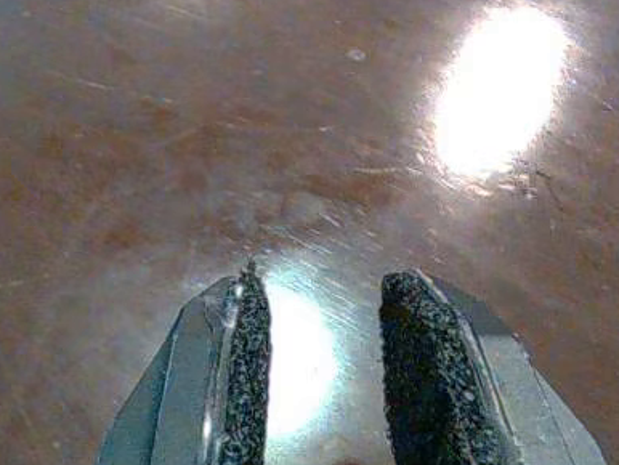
- What's the depth to the spot at (x=0, y=326)? Roughly is fine. Spell it out.
- fourteen centimetres
- Tell me how far into the scene the spot at (x=12, y=395) sits, measured from the camera. Roughly is fine. Spell it out.
- thirteen centimetres
- distance camera the spot at (x=529, y=324)
Roughly is fine. Spell it out.
- fifteen centimetres
- From where this photo was taken, how far away is the spot at (x=435, y=318)? Roughly is fine. Spell it out.
- nine centimetres
- Which is nearest the camera out of the spot at (x=432, y=157) and the spot at (x=547, y=347)?
- the spot at (x=547, y=347)
- What depth does the camera see the spot at (x=190, y=409) at? Roughly is fine. Spell it out.
- seven centimetres
